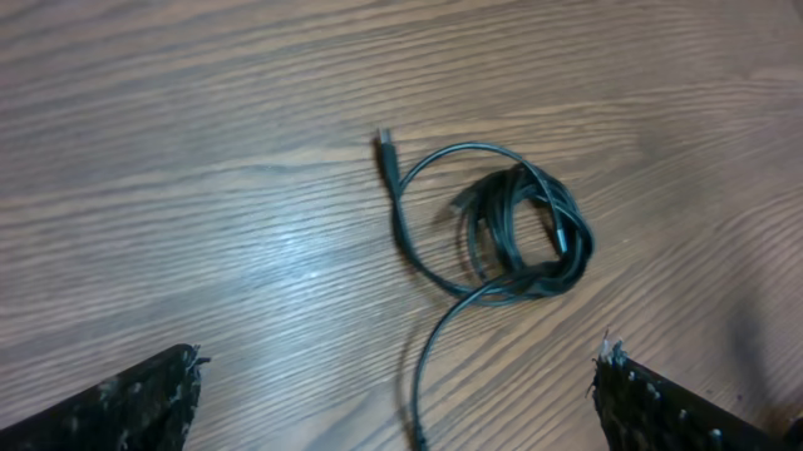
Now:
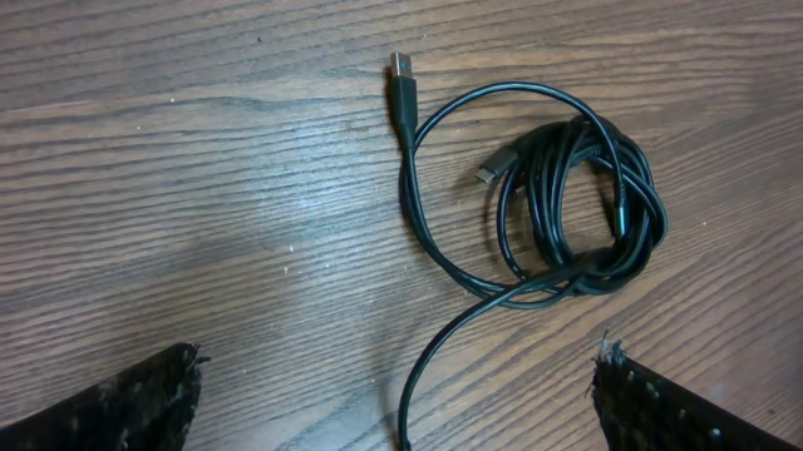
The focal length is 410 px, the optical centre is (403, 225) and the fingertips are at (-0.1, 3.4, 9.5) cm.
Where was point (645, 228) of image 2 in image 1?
[580, 245]
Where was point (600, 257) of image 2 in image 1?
[550, 268]
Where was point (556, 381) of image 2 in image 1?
[532, 373]
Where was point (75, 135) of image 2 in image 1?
[149, 197]
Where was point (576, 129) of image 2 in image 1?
[516, 174]
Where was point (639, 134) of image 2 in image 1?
[563, 177]
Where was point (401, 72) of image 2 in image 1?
[385, 141]
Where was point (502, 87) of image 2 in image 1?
[459, 147]
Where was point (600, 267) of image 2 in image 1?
[551, 275]
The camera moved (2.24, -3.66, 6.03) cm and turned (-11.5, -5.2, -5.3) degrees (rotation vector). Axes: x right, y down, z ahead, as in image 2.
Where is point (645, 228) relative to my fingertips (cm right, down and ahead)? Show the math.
In image 1: (580, 245)
Lens distortion: small
Without the rotation = (580, 245) rotated by (11.5, 5.2, 5.3) degrees = (629, 180)
Shift in y = 180 - 228 = -48 px
Pixels from centre = 180 - 225 = -45 px
Depth = (focal length · move down - pixels from centre · move ahead) / shift = (410 · (-3.66) - (-45) · 6.03) / (-48) = (-1500.6 - (-271.35)) / (-48) = -1229.25 / (-48) = 25.6 cm
Right of the camera ≈ 15.3 cm
Down from the camera ≈ 0.2 cm
Offset = (right, down, depth) - fingertips = (15.3, 0.2, 25.6) - (-0.1, 3.4, 9.5) = (15.4, -3.2, 16.1) cm
Between the fingers? no
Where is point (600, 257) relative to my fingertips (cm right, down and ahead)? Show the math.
In image 1: (550, 268)
Lens distortion: small
Without the rotation = (550, 268) rotated by (11.5, 5.2, 5.3) degrees = (592, 201)
Shift in y = 201 - 257 = -56 px
Pixels from centre = 201 - 225 = -24 px
Depth = (focal length · move down - pixels from centre · move ahead) / shift = (410 · (-3.66) - (-24) · 6.03) / (-56) = (-1500.6 - (-144.72)) / (-56) = -1355.88 / (-56) = 24.2 cm
Right of the camera = (x - centre x) · depth / focal length = (600 - 403) · 24.2 / 410 = 11.6 cm
Down from the camera = (y - centre y) · depth / focal length = (257 - 225) · 24.2 / 410 = 1.9 cm
Offset = (right, down, depth) - fingertips = (11.6, 1.9, 24.2) - (-0.1, 3.4, 9.5) = (11.7, -1.5, 14.7) cm
Between the fingers? no
